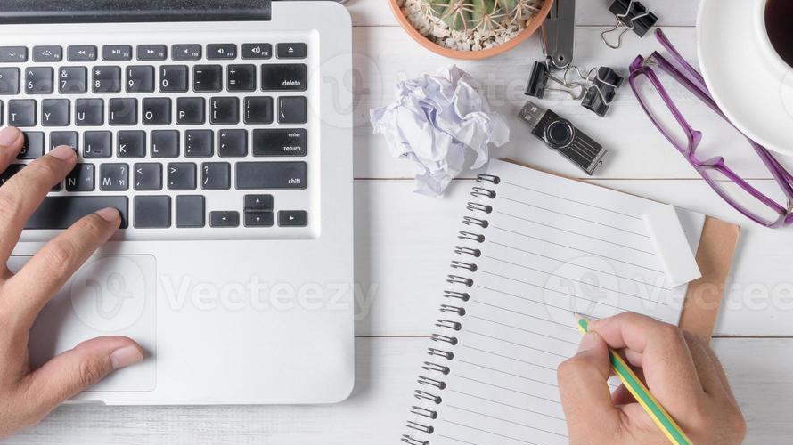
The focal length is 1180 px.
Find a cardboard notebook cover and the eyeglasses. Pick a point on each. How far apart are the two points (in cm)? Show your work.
Cardboard notebook cover: pixel (690, 319), depth: about 68.2 cm
Eyeglasses: pixel (690, 138), depth: about 67.8 cm
Offset in the image plane: about 10.5 cm
Depth offset = 68.2 - 67.8 = 0.4 cm
Straight-line distance = sqrt(offset in the image plane^2 + depth offset^2) = sqrt(10.5^2 + 0.4^2) = 10.5 cm
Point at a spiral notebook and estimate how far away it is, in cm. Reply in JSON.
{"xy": [537, 311], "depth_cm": 68.0}
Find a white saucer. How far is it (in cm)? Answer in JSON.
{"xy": [765, 82], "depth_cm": 65.8}
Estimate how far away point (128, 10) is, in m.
0.657
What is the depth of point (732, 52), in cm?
66.0
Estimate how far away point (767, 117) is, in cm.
65.7
